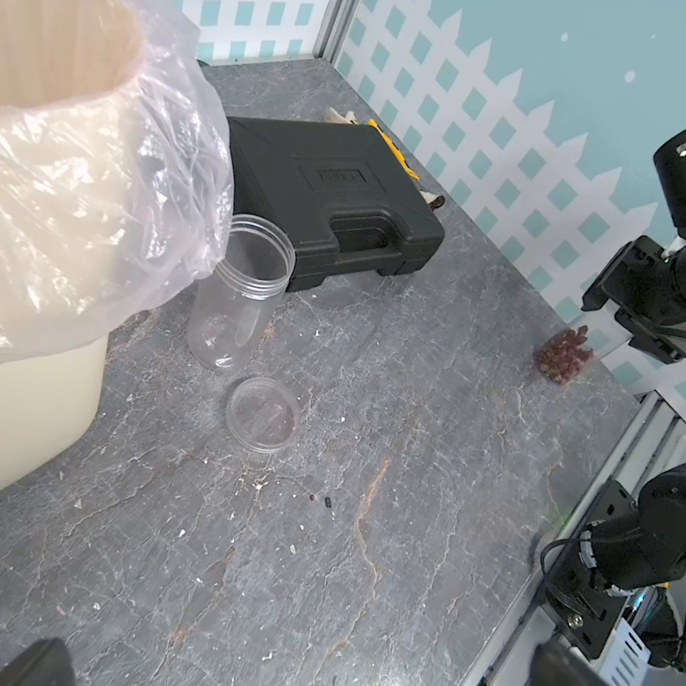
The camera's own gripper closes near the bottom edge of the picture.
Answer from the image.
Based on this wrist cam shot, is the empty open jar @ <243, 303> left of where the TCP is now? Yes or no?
yes
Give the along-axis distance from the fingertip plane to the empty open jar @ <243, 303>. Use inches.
11.3
